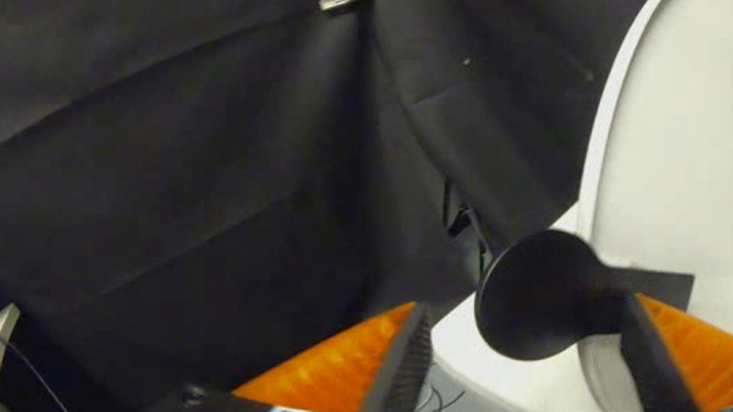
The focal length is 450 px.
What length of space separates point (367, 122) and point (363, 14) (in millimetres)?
300

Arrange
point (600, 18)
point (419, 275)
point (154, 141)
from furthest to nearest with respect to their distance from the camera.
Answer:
point (419, 275), point (154, 141), point (600, 18)

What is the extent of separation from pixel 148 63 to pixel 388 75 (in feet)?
1.913

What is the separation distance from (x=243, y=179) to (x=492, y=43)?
0.640 metres

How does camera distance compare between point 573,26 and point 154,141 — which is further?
point 154,141

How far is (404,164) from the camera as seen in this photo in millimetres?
1152

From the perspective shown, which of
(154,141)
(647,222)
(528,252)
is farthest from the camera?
(154,141)

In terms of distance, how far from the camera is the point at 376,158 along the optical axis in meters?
1.113

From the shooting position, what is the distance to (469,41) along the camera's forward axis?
925 millimetres

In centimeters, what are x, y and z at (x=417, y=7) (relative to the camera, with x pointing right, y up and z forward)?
(9.2, 51.1, 92.4)

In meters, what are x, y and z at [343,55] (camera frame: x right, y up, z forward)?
(-0.070, 0.391, 0.996)

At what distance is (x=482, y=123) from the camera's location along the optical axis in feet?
3.421

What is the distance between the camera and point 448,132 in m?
1.072

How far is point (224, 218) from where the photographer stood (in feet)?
3.120

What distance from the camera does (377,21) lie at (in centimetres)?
98.7

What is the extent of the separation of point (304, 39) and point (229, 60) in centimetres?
18.5

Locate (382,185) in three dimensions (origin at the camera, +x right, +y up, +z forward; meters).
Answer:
(0.041, 0.059, 1.138)

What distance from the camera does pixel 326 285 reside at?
113.3cm

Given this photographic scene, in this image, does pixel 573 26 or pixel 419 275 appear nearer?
pixel 573 26

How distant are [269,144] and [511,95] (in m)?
0.556

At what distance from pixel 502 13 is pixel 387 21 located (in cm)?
28.7

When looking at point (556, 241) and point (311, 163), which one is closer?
point (556, 241)

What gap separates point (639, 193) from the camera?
0.498 ft
